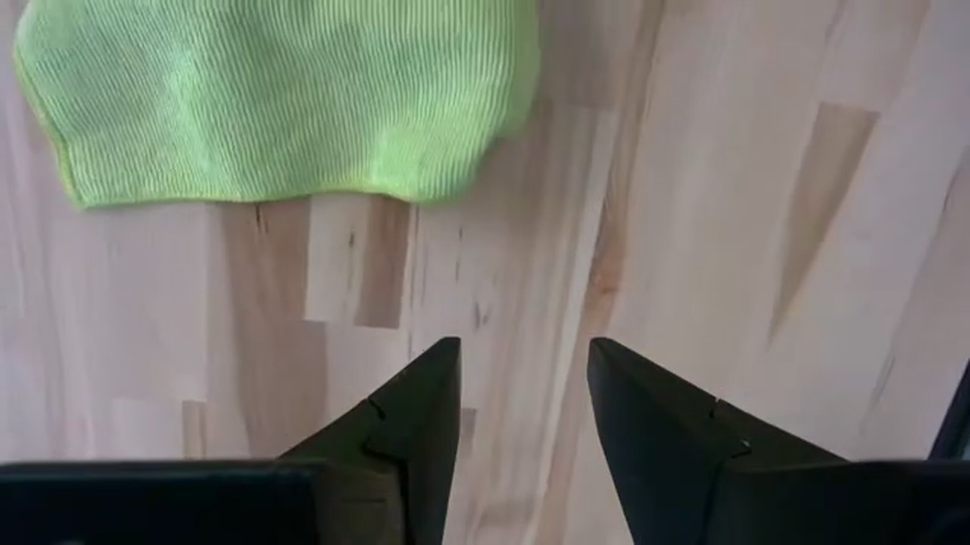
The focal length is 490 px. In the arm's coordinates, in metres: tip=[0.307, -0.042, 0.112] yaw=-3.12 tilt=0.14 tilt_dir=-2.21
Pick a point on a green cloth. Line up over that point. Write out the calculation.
Green cloth: at (288, 99)
Going straight down, the gripper lands at: (487, 255)
Offset right in the picture: about -0.084 m
Offset up in the picture: about 0.069 m
Picture right, in the arm's axes = (cos(yaw), sin(yaw)) = (cos(-3.12), sin(-3.12)) = (-1.000, -0.022)
Picture up, in the arm's axes = (-sin(yaw), cos(yaw)) = (0.022, -1.000)
Move = offset right * picture right + offset up * picture up = -0.084 * (-1.000, -0.022) + 0.069 * (0.022, -1.000) = (0.086, -0.067) m
New position = tip + move = (0.307, -0.042) + (0.086, -0.067) = (0.393, -0.109) m
Length of the move = sqrt(0.086^2 + (-0.067)^2) = 0.109 m
Already lined up (within 0.02 m)? 0.109 >= 0.02, so no
